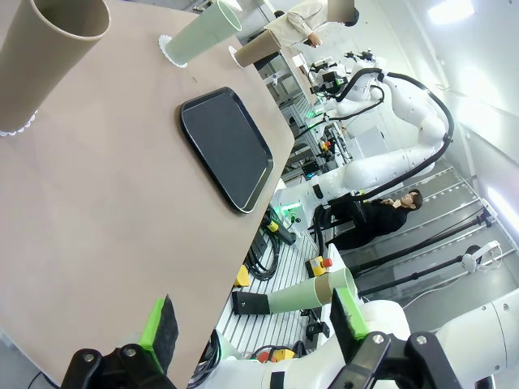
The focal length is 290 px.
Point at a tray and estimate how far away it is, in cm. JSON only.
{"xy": [220, 130], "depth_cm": 65.9}
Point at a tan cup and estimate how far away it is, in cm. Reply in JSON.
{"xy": [263, 44], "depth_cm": 92.9}
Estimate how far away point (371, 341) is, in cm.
9.4
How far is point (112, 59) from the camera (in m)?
0.411
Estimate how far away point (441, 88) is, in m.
3.752
